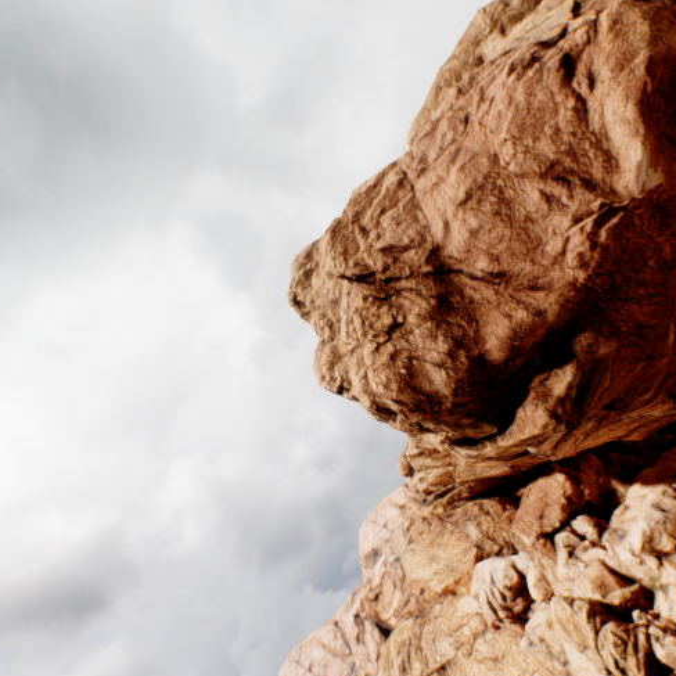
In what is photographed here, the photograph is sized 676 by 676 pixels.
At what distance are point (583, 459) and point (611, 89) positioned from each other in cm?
4934

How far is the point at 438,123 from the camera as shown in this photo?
21584 millimetres

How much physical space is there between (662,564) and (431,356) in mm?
36736

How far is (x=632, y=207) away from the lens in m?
15.3

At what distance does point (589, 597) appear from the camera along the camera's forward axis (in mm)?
39601

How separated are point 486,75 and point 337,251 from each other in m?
9.82

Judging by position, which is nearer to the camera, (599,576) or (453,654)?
(599,576)

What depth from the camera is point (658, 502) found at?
1590 inches

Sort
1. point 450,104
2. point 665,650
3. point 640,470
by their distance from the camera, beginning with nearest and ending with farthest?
point 450,104 < point 665,650 < point 640,470

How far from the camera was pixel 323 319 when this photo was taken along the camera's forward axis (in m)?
27.3

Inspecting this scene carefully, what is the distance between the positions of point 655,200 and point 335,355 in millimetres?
16553

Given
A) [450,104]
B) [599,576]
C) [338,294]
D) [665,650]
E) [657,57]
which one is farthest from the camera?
[599,576]

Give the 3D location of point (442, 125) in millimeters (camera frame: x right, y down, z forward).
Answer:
(4965, -9766, 21327)

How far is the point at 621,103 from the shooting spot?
1498 cm

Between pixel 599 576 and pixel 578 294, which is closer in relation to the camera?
pixel 578 294

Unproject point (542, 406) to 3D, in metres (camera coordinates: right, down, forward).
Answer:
(9.16, 3.09, 19.14)

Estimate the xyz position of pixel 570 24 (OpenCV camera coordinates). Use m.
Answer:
(9.64, -12.80, 19.03)

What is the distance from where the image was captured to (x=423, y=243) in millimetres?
19680

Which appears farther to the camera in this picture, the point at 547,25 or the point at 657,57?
the point at 547,25

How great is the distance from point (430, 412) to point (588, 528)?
123 ft

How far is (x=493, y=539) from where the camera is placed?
5965 cm

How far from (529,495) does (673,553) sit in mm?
16506

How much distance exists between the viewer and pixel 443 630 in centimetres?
6302
